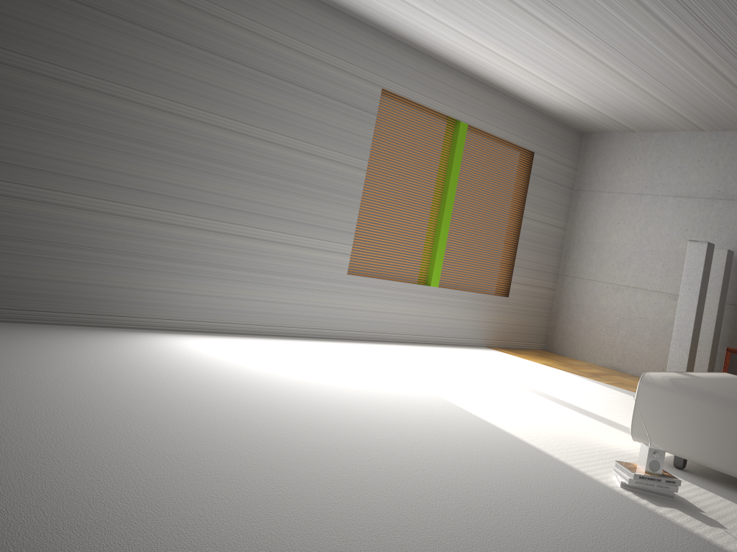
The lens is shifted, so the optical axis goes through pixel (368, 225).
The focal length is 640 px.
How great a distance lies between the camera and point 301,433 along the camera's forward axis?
10.5 feet

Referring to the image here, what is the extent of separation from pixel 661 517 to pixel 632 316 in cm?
559

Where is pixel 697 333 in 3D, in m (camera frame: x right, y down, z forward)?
(3.51, 1.15, 6.78)

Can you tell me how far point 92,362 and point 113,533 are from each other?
6.86ft

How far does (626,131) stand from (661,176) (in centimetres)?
81

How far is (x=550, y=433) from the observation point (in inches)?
164

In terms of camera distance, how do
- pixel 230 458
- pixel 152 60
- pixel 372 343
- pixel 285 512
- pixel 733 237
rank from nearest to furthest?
pixel 285 512, pixel 230 458, pixel 152 60, pixel 372 343, pixel 733 237

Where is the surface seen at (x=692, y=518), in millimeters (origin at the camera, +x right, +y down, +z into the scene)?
(1529, 1385, 3000)

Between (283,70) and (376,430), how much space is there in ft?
11.3

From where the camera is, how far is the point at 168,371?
3917 millimetres

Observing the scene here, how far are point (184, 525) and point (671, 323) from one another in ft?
23.5

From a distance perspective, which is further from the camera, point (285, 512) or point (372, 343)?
point (372, 343)

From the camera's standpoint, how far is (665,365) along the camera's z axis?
7.75 meters

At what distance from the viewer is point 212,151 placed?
209 inches

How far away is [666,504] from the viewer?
313 centimetres

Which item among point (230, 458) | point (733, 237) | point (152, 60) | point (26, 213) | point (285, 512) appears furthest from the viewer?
point (733, 237)

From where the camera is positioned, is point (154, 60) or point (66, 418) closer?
point (66, 418)

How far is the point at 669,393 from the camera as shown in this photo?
3.87 meters

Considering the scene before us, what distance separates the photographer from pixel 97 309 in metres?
4.81

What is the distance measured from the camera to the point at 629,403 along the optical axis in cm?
586

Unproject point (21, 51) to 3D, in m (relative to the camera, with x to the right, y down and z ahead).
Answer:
(-2.35, -1.18, 4.31)

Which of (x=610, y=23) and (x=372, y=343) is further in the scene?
(x=372, y=343)

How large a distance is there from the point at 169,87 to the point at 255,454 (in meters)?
3.25
